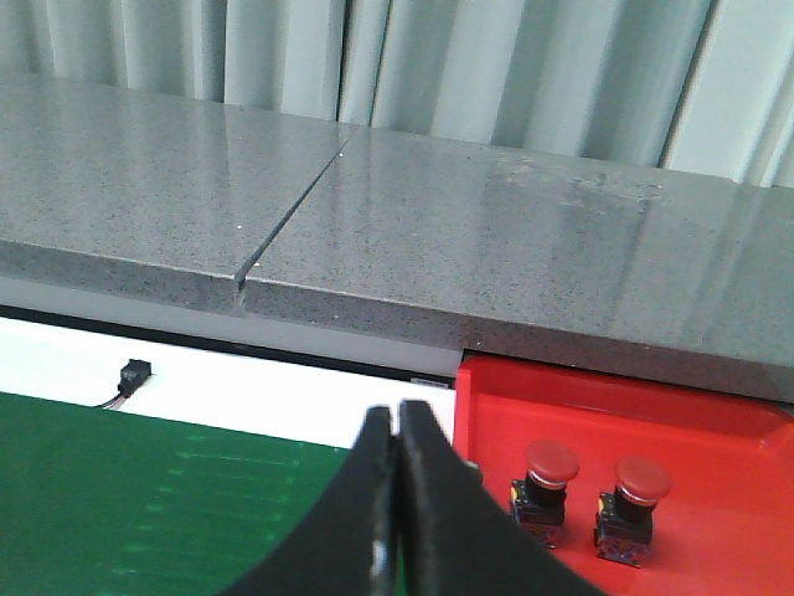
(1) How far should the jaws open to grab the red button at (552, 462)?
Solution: ~4cm
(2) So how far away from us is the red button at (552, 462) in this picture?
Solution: ~43cm
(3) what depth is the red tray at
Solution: ~49cm
